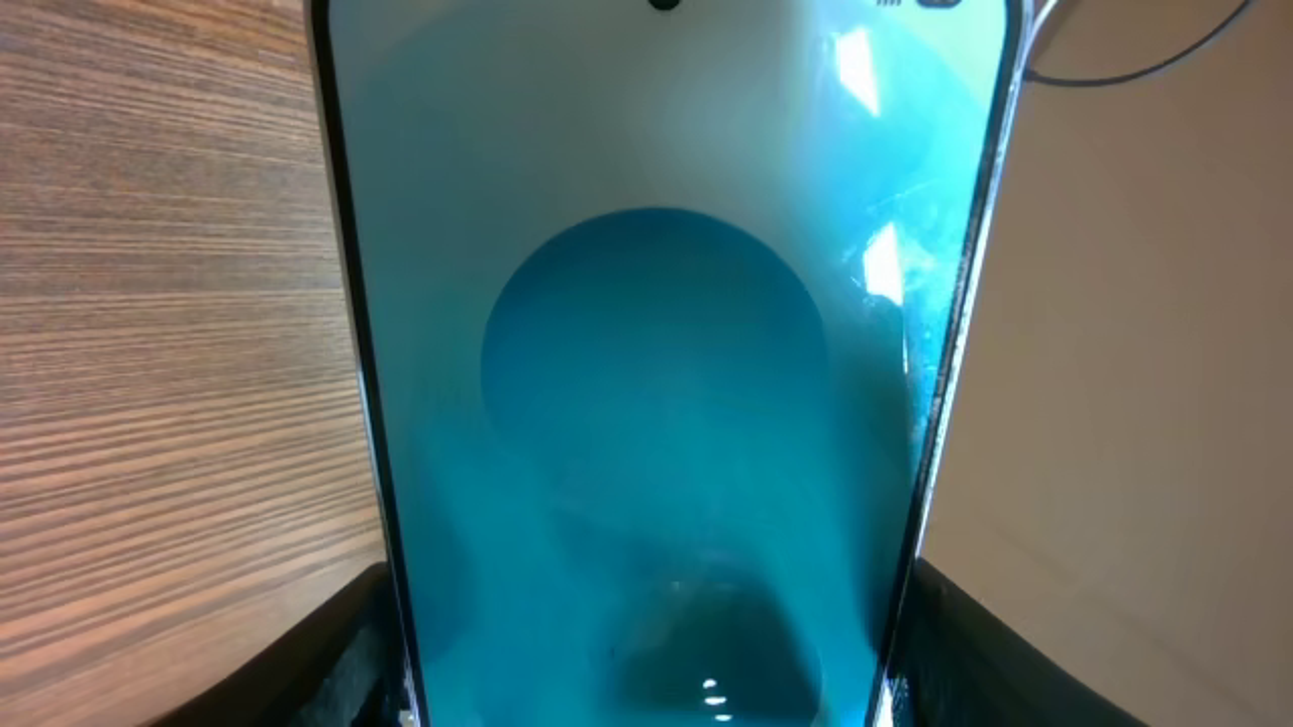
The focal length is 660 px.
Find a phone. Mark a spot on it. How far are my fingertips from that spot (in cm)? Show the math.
Where the fingertips would meet: pixel (641, 596), depth ~ 9.5 cm
Phone: pixel (667, 184), depth ~ 6.7 cm
Forward = object depth - fingertip depth = 6.7 - 9.5 = -2.8 cm
Right of the fingertips ~ 0.3 cm
Down from the fingertips ~ -5.2 cm
Straight-line distance = sqrt(forward**2 + right**2 + down**2) = sqrt((-2.8)**2 + 0.3**2 + (-5.2)**2) = 5.9 cm
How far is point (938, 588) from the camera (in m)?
0.080
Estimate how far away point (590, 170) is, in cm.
6.6
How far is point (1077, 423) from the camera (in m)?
0.732
